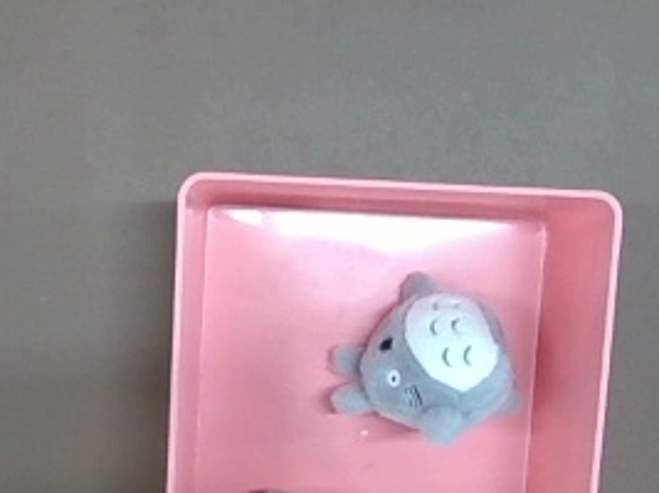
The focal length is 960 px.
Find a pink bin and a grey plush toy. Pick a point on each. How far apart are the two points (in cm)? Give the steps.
Pink bin: at (292, 267), depth ≈ 61.8 cm
Grey plush toy: at (435, 370), depth ≈ 54.8 cm
Gap across the image ≈ 10.2 cm
Depth gap = 61.8 − 54.8 = 7.0 cm
Straight-line distance = √(gap across the image² + depth gap²) = √(10.2² + 7.0²) = 12.4 cm
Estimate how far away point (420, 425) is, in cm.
56.4
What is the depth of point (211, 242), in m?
0.616
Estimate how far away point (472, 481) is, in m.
0.632
